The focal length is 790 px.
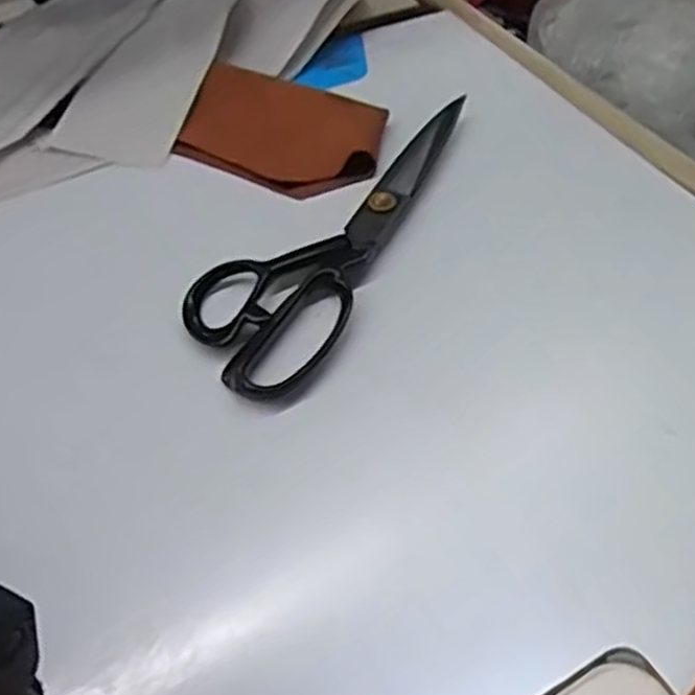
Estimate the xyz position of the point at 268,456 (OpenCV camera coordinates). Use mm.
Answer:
(-57, 79, 576)

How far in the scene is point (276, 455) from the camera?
1.896 ft

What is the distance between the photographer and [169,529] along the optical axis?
58.0cm

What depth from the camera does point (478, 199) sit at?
1.756ft

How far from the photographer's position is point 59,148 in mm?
505

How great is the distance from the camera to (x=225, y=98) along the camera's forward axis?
52.4 centimetres

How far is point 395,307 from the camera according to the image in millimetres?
532

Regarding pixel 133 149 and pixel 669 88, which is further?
pixel 669 88

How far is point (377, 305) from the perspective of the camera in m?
0.53

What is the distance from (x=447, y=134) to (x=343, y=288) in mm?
163

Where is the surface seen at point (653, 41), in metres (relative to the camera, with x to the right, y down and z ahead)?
(0.249, -0.249, 0.635)

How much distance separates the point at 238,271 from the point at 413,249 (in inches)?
5.34

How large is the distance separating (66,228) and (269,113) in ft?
0.49

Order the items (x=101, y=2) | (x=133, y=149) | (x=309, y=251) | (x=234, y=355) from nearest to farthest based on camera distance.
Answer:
(x=234, y=355) < (x=309, y=251) < (x=133, y=149) < (x=101, y=2)

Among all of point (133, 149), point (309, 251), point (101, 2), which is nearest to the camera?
point (309, 251)

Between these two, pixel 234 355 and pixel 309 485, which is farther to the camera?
pixel 309 485

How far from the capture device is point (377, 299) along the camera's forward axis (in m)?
0.52

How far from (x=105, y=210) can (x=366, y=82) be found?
0.21 metres

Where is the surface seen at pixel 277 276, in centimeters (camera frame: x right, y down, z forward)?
(-3.8, -3.8, 43.1)

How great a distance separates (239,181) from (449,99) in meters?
0.16

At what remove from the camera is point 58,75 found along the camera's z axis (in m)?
0.53

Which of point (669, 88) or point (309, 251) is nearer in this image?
point (309, 251)

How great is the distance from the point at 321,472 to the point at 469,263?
0.623 feet
